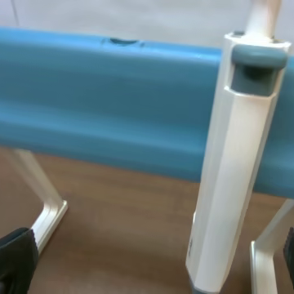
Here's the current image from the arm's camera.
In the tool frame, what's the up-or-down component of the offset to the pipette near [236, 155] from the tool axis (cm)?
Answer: up 1.6
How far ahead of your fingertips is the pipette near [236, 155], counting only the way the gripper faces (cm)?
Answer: 2.8
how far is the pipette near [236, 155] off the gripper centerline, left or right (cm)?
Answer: right 3.2
